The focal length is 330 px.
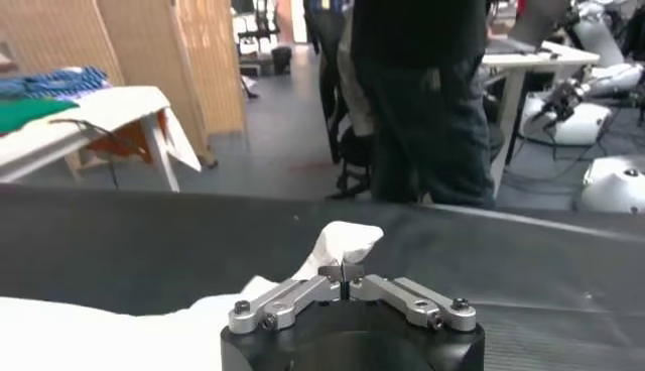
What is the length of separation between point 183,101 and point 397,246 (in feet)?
6.692

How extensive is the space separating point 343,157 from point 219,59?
1.311 metres

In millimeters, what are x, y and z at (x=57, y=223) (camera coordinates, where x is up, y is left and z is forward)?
(-42, 344, 423)

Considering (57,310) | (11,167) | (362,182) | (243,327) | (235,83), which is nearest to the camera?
(243,327)

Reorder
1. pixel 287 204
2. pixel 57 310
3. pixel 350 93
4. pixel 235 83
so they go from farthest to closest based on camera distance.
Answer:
pixel 235 83
pixel 350 93
pixel 287 204
pixel 57 310

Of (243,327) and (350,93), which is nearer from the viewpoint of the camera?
(243,327)

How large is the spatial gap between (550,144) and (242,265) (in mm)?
2539

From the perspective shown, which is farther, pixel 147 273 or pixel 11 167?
pixel 11 167

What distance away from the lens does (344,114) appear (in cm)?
145.9

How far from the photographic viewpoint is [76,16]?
1.878 meters

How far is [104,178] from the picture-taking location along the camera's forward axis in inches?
81.56

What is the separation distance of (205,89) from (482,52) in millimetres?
1999

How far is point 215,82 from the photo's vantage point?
2.330m

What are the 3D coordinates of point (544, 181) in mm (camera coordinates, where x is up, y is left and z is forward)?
(50, -1262, 1884)

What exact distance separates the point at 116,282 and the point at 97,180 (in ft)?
6.913

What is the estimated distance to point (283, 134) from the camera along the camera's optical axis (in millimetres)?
2788

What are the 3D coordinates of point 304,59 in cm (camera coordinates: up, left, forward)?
(215.7, 32.5, 546.9)

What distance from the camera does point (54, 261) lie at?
1.187ft

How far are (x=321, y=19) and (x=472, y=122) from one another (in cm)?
75.2

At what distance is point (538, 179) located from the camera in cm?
190.8

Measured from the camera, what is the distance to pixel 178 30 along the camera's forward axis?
6.006 ft

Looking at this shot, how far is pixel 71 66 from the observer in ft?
6.487

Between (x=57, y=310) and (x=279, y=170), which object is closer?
(x=57, y=310)
